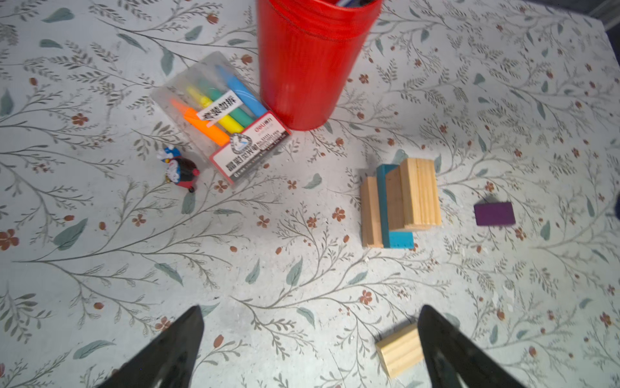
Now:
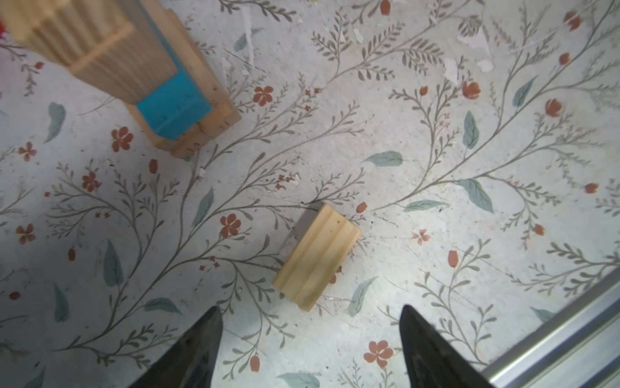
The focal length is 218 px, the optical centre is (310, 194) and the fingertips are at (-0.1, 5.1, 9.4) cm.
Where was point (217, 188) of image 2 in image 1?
[370, 273]
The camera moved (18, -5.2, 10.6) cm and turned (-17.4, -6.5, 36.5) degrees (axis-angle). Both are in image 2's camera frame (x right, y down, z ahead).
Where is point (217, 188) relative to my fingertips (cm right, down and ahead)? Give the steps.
In image 1: (370, 273)
Lens distortion: small
Corrected for the turn = (370, 273) rotated by (17.4, 6.5, -36.5) degrees = (409, 151)
Parallax in x = 409 - 217 = 192 px
Pixels from centre = 409 - 310 = 99 px
Depth = (focal length · move right - pixels from centre · move ahead) / parallax = (218 · 18 - 99 · 10.6) / 192 = (3924 - 1049.4) / 192 = 2874.6 / 192 = 15.0 cm
Right of the camera = (x - centre x) · depth / focal length = (217 - 310) · 15.0 / 218 = -6.4 cm
Down from the camera = (y - centre y) · depth / focal length = (188 - 194) · 15.0 / 218 = -0.4 cm
From the fingertips = (right, down, depth) - fingertips = (-6.4, -0.4, 15.0) - (-0.1, 5.1, 9.4) = (-6.3, -5.5, 5.6) cm
Would closing now pinch that exact spot? no
